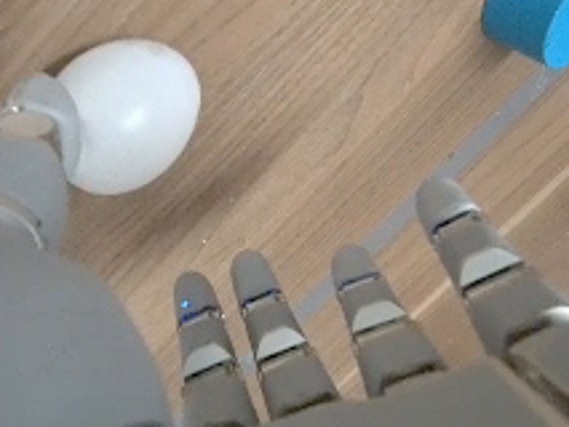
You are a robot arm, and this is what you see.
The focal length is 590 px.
Q: What depth does the camera see the small blue ball seen at column 548, row 9 at, in metres? Round it.
A: Approx. 0.28 m
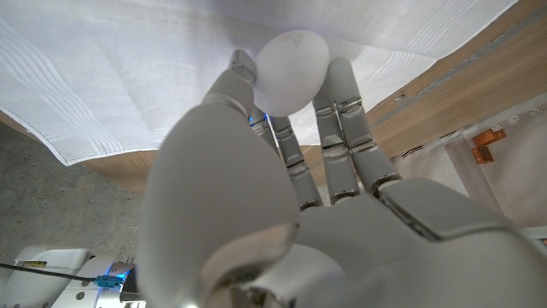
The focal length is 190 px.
Q: What depth does the camera see the spot at pixel column 395, row 44 at, in metres? Round it.
A: Approx. 0.17 m
